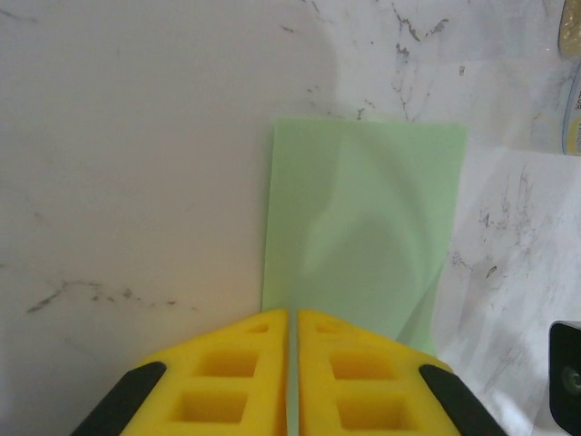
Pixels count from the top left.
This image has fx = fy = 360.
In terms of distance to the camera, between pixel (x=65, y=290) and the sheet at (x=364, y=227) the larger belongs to the sheet at (x=364, y=227).
